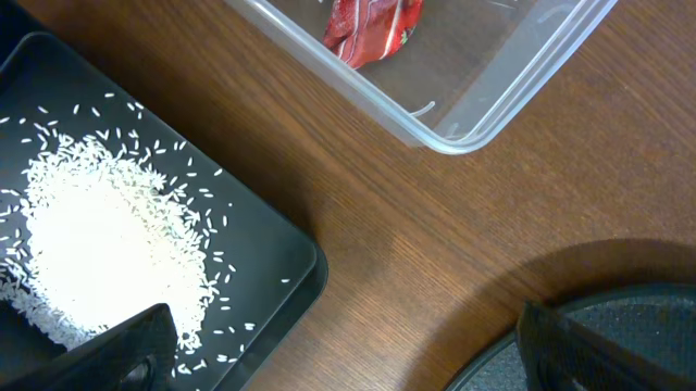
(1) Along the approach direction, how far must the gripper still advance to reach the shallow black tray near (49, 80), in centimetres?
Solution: 17.4 centimetres
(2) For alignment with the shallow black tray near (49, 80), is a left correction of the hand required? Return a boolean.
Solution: true
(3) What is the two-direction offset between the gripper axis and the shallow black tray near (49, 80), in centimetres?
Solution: left by 20.1 centimetres and up by 3.9 centimetres
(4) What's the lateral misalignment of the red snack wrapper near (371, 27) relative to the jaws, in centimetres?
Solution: right by 1.4 centimetres
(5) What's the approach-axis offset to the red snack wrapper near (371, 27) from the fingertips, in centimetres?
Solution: 16.9 centimetres
